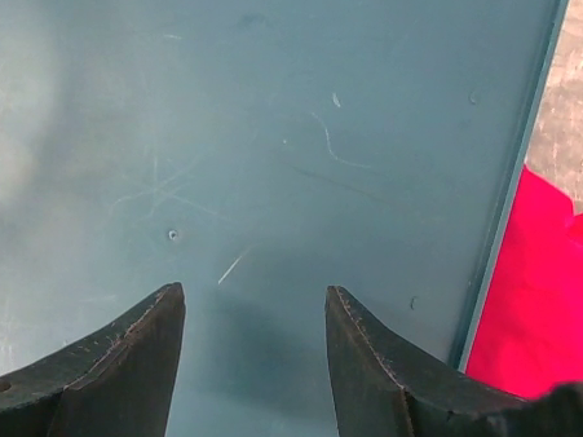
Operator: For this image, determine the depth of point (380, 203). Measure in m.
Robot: 0.189
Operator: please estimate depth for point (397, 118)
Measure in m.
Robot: 0.190
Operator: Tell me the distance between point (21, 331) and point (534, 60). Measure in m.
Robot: 0.212
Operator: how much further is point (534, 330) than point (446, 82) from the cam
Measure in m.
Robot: 0.102
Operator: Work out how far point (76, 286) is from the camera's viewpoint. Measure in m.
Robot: 0.173
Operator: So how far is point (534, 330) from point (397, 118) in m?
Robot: 0.177
